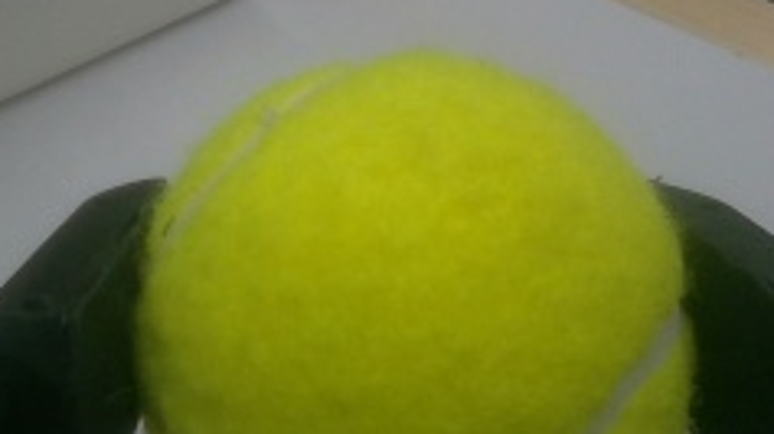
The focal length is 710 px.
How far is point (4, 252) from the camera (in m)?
0.26
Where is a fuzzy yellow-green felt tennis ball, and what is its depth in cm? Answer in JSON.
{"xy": [416, 341], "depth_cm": 7.0}
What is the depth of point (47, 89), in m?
0.32
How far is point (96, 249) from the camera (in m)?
0.08
